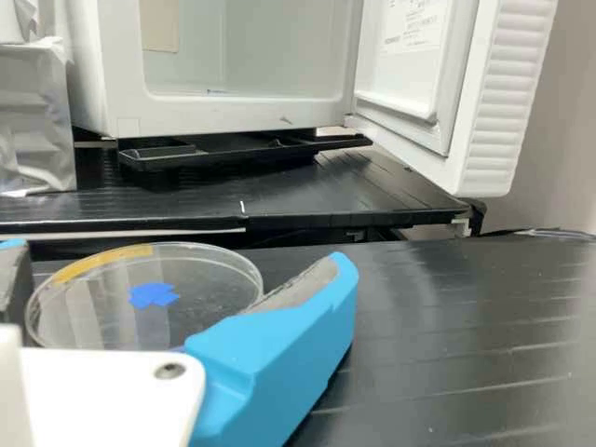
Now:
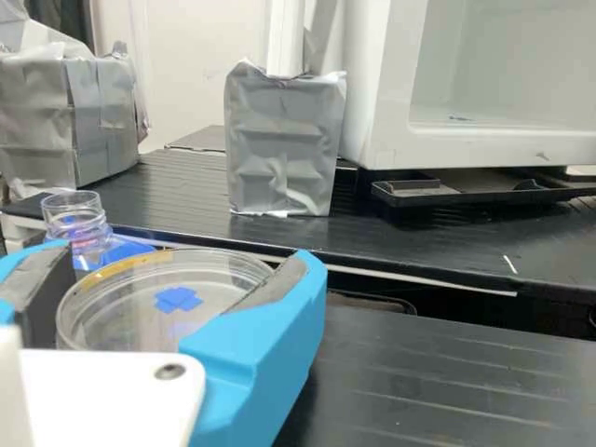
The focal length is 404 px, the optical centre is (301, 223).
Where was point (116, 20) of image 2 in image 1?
out of view
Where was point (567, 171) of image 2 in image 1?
[316, 133]
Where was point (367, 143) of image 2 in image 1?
[105, 112]
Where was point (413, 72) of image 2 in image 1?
[138, 39]
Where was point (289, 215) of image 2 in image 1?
[28, 194]
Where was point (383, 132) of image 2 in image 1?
[119, 100]
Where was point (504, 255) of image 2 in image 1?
[240, 201]
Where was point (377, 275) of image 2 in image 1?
[120, 235]
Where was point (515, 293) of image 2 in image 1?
[244, 229]
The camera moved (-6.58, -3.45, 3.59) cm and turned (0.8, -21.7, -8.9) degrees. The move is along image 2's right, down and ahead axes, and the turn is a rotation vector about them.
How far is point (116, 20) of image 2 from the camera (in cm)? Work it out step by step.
In image 1: out of view, so can't triangulate
Depth ≈ 121.8 cm
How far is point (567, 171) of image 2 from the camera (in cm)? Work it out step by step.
In image 1: (316, 133)
Lens distortion: small
With the camera's turn undone = (316, 133) rotated by (-0.8, 21.7, 8.9) degrees = (494, 147)
Disparity in x = 494 − 567 = -73 px
Pixels from centre = 494 − 301 = 193 px
Depth = (focal length × move right − pixels from centre × move ahead) / disparity = (404 × (-6.58) − 193 × 3.59) / (-73) = (-2658.32 − 692.87) / (-73) = -3351.19 / (-73) = 45.9 cm
